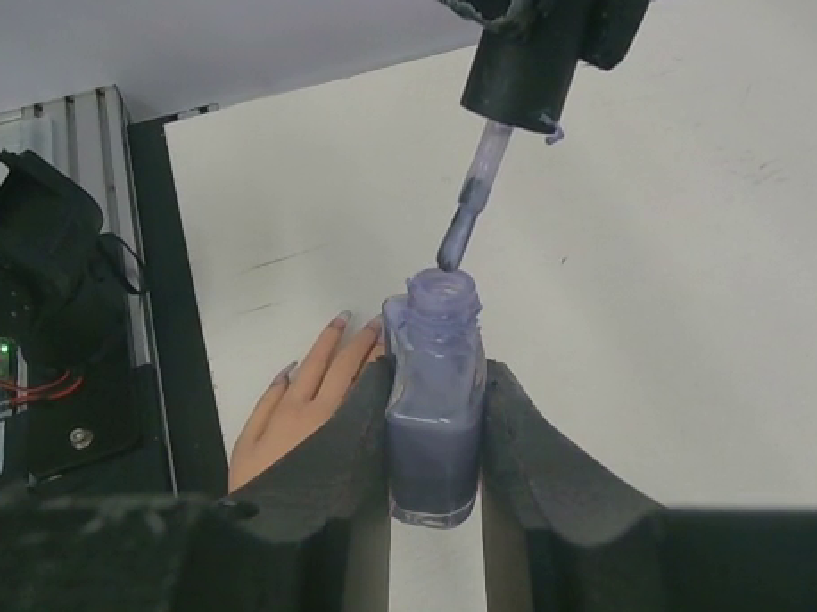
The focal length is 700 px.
the small purple bottle estimated length (centimetres): 4.6
the small purple bottle grip opening (centimetres): 1.6
